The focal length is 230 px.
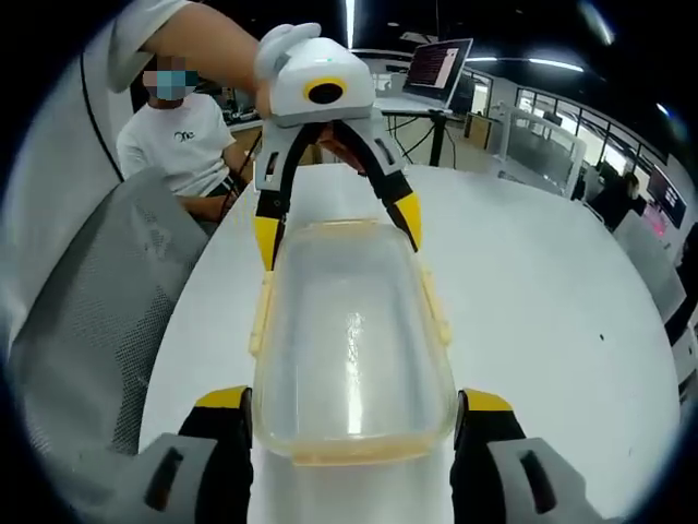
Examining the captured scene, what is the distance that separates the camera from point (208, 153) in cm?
63.3

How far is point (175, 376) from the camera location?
0.17 metres

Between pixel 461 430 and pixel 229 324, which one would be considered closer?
pixel 461 430

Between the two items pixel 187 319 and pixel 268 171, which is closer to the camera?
pixel 268 171

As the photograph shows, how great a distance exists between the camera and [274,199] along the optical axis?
17.2 cm

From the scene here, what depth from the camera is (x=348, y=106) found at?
13.5 cm

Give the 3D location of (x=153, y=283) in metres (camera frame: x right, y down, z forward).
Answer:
(-0.261, 0.008, 0.221)

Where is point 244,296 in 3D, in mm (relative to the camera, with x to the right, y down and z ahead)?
(-119, 21, 239)

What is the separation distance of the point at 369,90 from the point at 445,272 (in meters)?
0.21

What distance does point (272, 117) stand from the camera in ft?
0.47

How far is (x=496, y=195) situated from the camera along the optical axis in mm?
427

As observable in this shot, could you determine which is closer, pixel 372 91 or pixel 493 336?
pixel 372 91

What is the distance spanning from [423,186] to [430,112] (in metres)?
0.23

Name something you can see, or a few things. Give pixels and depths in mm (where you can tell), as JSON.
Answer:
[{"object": "table", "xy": [545, 306], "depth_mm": 223}, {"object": "laptop", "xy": [436, 66]}, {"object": "seated person", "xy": [180, 142], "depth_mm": 501}]

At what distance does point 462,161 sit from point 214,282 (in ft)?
11.25

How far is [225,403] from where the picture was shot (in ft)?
0.25

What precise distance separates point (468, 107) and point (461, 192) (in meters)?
5.66

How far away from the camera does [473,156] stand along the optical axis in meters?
2.94
